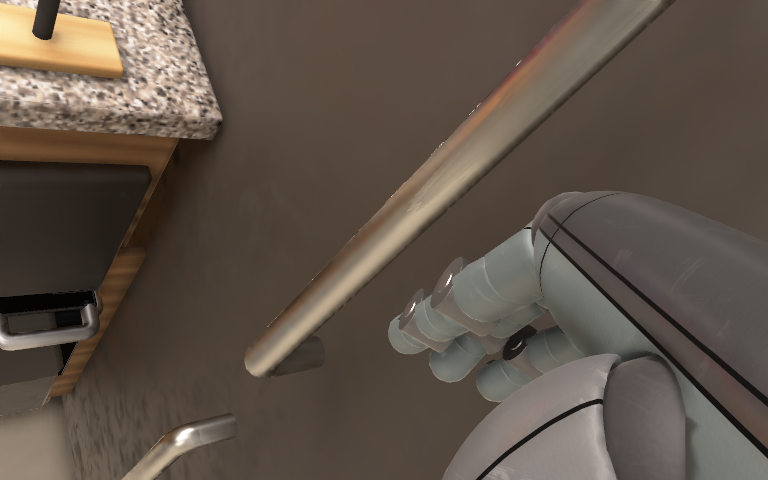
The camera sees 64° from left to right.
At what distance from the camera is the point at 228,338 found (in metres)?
0.65

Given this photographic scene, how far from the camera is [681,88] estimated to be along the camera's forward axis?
0.929 feet

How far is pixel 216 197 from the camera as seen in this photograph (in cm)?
65.4

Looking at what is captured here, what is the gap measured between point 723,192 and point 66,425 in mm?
1274

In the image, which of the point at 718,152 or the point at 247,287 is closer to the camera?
the point at 718,152

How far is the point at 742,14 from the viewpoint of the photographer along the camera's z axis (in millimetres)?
263

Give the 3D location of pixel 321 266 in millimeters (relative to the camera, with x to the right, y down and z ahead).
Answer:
(-52, 22, 510)

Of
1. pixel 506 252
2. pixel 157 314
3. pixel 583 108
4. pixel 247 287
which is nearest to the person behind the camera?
pixel 506 252

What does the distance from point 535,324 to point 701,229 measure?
0.26 meters

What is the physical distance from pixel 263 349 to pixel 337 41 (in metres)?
0.24

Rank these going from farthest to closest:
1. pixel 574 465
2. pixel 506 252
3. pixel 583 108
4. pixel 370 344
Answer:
pixel 370 344 → pixel 583 108 → pixel 506 252 → pixel 574 465

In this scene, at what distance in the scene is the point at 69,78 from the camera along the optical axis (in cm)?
55.1

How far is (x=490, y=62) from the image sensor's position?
1.204 ft

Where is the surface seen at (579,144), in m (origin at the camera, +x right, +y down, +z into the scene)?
(0.103, -0.050, 0.324)

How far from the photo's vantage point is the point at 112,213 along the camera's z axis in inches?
27.41

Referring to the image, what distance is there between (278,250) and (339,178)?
4.46 inches

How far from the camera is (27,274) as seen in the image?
2.426 feet

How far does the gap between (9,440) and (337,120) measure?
1.04 m

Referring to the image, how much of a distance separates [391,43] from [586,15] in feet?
0.78

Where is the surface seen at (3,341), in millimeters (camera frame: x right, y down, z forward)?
(-439, 117, 710)

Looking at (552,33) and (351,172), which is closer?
(552,33)

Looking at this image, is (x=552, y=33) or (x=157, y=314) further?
(x=157, y=314)

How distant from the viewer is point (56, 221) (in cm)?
67.0
